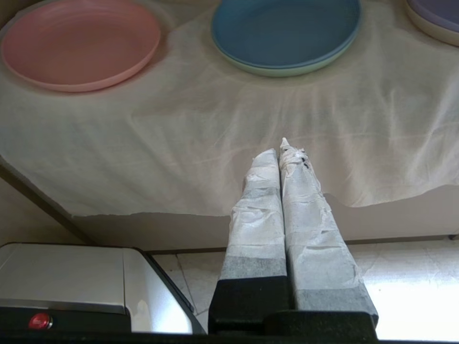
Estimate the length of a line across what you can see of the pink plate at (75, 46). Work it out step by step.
Real size ≈ 19.3 cm
Endpoints: (0, 46), (158, 46)
Apparent size = 158 - 0 = 158 px
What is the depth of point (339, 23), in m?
0.398
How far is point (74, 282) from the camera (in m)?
0.479
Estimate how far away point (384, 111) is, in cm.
38.1
